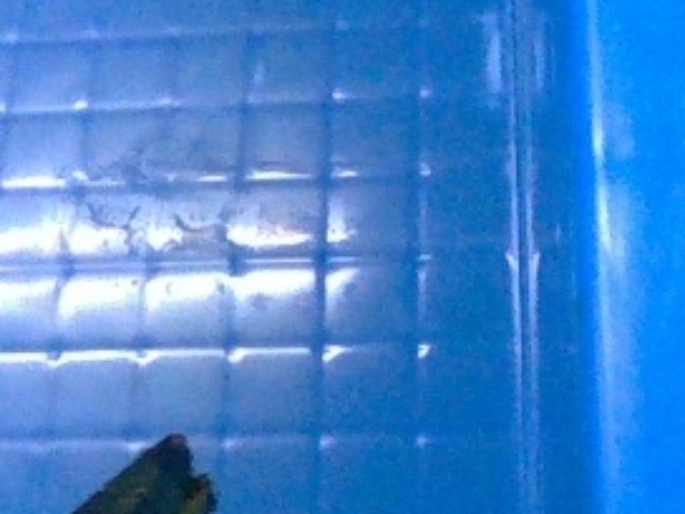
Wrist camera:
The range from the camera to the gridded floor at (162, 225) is 248 mm.
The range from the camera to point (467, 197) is 236 mm.
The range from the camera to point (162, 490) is 93 mm.
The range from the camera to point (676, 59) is 75 mm.
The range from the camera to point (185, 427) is 231 mm.
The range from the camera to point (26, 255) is 252 mm.
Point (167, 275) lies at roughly 244 mm from the camera.
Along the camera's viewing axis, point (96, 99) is 263 mm out.
